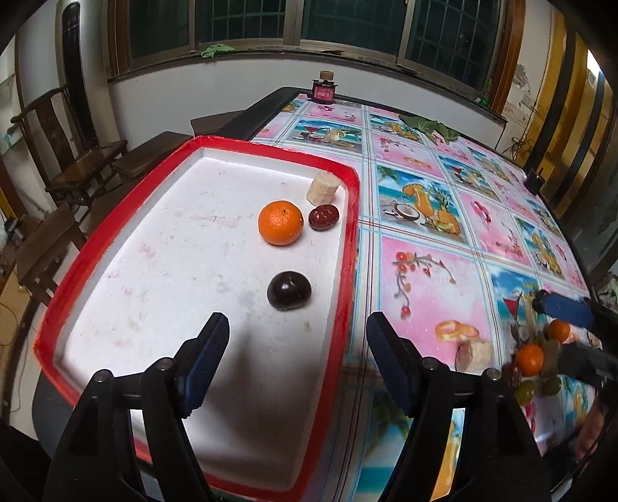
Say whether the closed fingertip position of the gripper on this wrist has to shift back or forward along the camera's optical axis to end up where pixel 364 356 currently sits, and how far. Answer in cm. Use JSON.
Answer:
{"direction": "forward", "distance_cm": 2.2}

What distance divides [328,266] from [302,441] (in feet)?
0.442

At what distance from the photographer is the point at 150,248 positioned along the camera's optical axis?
182 millimetres

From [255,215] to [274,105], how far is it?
1.346ft

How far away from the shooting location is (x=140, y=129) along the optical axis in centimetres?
135.1

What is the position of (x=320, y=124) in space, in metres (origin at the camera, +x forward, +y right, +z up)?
(0.415, 0.045, 0.251)

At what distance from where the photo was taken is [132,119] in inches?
50.46

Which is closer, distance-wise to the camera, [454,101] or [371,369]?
[371,369]

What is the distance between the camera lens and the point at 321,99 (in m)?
0.514

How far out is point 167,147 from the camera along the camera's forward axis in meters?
0.908

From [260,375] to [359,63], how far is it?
140.6 cm

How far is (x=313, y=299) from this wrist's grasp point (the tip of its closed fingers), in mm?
46

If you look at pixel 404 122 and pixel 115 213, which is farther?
pixel 404 122

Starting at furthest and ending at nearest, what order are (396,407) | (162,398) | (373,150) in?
(373,150) → (396,407) → (162,398)

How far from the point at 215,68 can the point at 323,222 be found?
145.1 centimetres

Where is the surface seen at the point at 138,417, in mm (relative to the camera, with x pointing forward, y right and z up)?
(100, -102, -106)

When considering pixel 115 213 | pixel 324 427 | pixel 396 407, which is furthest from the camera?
pixel 115 213

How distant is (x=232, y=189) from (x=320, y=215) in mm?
102

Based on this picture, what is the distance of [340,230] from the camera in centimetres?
22.2

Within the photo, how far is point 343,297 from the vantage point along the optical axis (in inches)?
6.13

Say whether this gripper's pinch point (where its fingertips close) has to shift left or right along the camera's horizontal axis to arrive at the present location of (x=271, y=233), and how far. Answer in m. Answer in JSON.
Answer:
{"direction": "left", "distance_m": 0.020}

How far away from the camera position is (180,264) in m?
0.177

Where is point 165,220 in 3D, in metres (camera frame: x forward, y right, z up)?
(0.205, -0.128, 0.032)

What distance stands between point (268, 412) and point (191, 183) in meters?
0.238

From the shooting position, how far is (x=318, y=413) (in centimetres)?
10.8

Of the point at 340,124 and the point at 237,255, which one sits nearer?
the point at 237,255

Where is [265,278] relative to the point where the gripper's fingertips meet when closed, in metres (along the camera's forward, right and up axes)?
(0.049, -0.024, 0.015)
